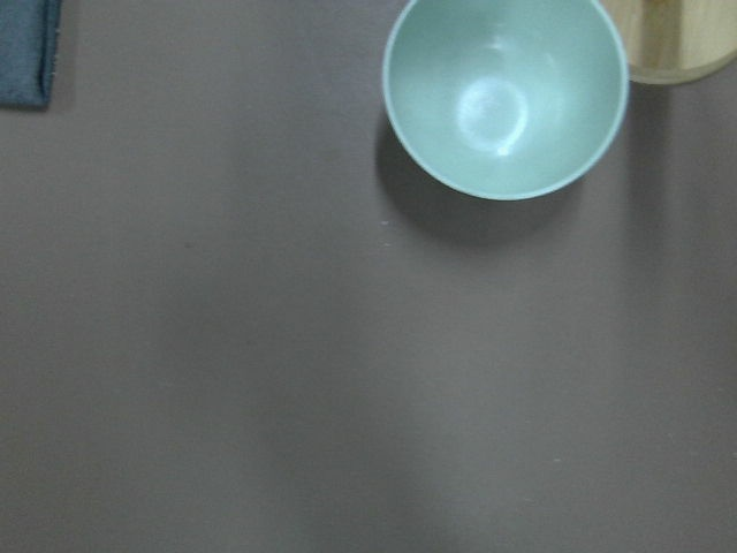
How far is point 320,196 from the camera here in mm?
350

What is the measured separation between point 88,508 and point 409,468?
0.215 metres

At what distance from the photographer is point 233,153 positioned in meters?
0.351

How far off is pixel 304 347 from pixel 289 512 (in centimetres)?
10.8

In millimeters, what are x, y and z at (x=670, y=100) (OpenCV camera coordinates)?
(195, -113, 345)

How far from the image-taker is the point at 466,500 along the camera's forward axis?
1.133 feet

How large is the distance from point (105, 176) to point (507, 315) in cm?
28.0

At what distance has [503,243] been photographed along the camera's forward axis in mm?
346

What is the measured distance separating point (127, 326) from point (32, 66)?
183 mm

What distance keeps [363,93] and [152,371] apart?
0.230 metres

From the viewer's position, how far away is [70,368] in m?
0.354

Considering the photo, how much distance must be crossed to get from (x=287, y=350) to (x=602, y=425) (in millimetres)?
210

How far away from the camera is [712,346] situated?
0.342 metres

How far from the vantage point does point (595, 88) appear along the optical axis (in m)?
0.309

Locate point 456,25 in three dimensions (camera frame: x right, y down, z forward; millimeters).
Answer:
(53, -153, 327)

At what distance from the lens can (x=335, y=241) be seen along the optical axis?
349 millimetres

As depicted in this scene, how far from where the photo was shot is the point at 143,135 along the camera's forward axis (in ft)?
1.159

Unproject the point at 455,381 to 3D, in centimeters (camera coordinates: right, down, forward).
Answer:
(5.6, 7.0, 34.6)
